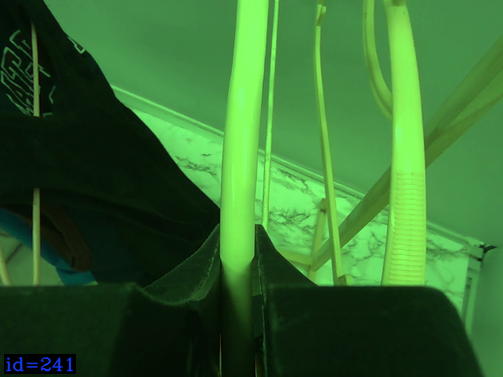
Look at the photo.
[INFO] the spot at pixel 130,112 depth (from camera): 451 mm
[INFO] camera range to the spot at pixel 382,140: 512 mm
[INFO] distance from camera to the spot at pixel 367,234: 605 mm
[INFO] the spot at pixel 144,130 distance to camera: 464 mm
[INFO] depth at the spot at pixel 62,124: 281 mm
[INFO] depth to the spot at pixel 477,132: 425 mm
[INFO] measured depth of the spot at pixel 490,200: 516 mm
